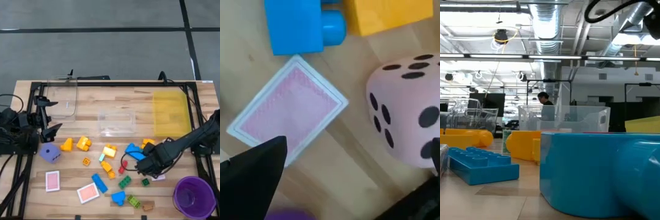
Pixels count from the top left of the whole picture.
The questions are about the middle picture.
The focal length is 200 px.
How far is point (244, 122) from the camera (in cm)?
16.9
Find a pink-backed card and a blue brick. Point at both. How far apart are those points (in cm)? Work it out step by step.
Pink-backed card: pixel (289, 116), depth ≈ 17.7 cm
Blue brick: pixel (301, 24), depth ≈ 13.9 cm
Difference in the image plane ≈ 6.8 cm
Depth difference = 17.7 - 13.9 = 3.8 cm
Straight-line distance = √(difference in the image plane² + depth difference²) = √(6.8² + 3.8²) = 7.8 cm
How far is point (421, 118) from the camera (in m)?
0.138
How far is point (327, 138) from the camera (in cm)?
21.7
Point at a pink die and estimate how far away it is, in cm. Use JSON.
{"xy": [427, 110], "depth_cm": 13.6}
